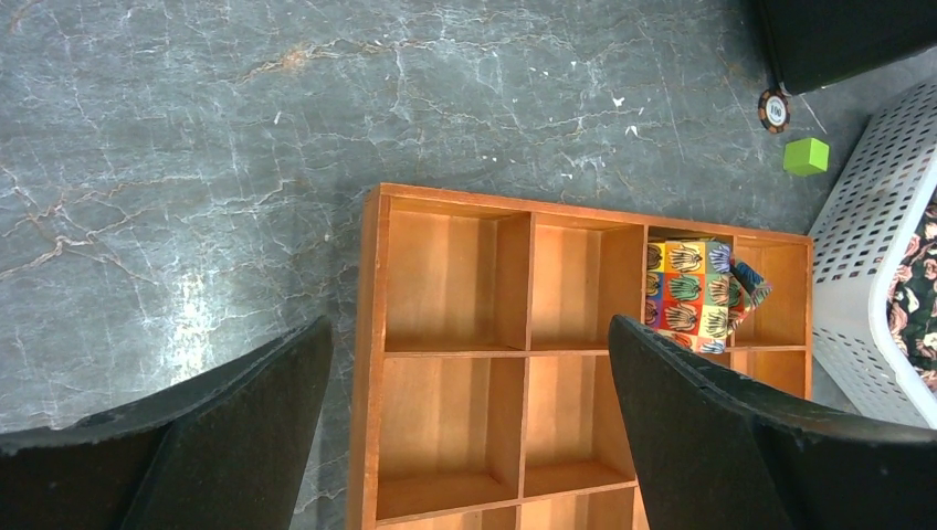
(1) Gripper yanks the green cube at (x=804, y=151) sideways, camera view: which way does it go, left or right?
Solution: left
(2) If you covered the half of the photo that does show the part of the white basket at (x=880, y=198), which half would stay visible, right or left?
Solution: left
